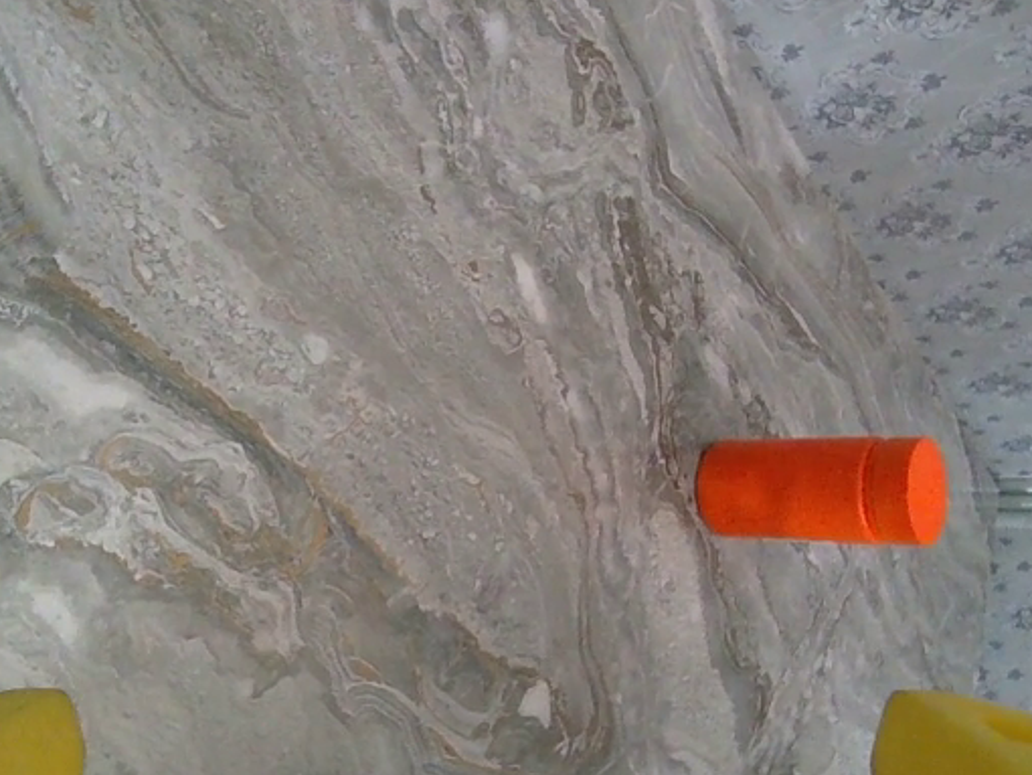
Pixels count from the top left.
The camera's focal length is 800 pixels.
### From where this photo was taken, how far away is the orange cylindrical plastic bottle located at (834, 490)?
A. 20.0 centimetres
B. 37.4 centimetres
B.

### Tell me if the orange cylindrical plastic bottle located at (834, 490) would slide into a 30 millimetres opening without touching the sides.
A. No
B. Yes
A.

